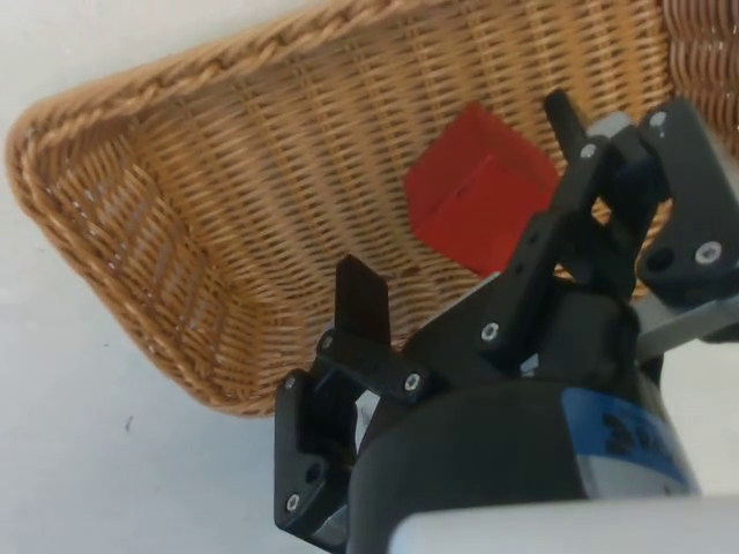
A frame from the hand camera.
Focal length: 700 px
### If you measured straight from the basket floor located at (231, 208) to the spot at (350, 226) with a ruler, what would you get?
6.0 cm

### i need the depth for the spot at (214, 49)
24.8 cm

